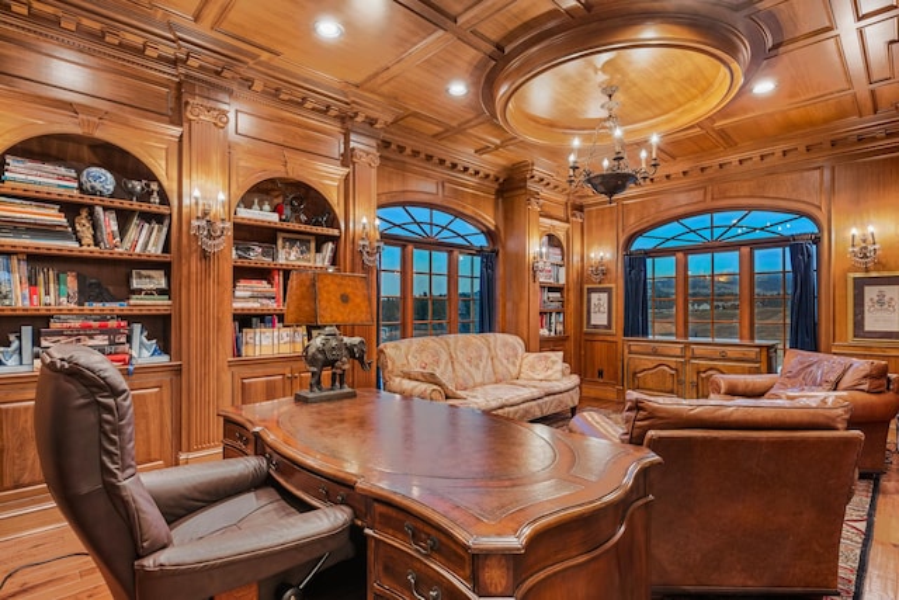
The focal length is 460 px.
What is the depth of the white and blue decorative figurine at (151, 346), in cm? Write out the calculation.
Edges: (131, 357), (170, 357)
Actual span ≈ 26.9 cm
Span in the image = 170 - 131 = 39 px
Distance from the camera = focal length · actual span / span in the image = 460 · 26.9 / 39 = 317.3 cm
